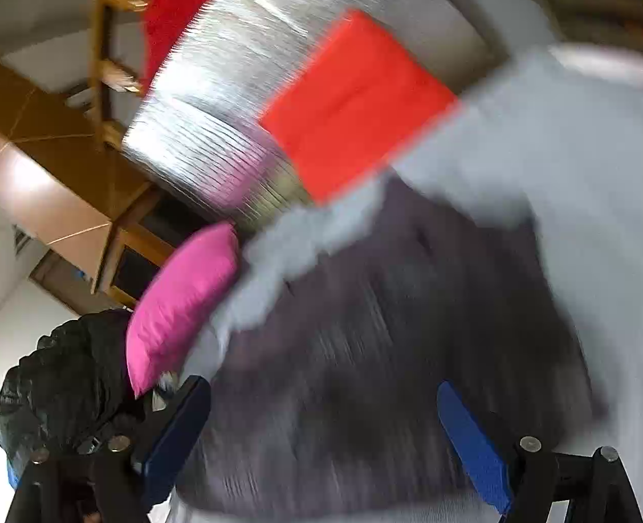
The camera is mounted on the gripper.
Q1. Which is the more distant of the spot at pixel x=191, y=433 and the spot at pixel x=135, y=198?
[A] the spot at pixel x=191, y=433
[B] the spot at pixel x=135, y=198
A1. B

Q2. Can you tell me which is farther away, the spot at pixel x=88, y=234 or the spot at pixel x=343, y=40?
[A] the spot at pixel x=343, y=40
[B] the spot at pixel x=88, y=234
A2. B

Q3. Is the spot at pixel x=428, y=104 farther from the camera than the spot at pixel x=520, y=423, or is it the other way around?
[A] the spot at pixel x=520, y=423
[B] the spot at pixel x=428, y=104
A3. B

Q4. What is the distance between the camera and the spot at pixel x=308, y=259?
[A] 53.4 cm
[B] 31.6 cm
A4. A

